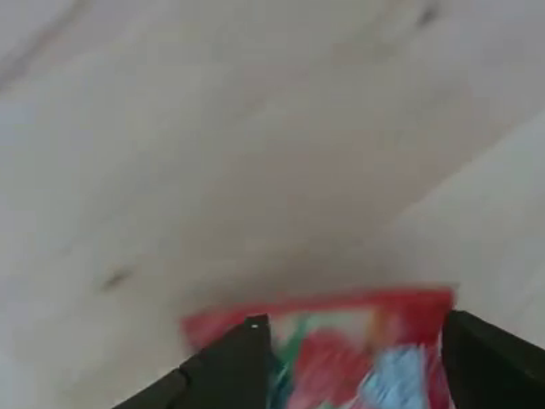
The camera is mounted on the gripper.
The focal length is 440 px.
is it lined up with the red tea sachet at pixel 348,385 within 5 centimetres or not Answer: Yes
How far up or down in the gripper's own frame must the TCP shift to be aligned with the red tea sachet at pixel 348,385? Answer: Down: 2.6 centimetres
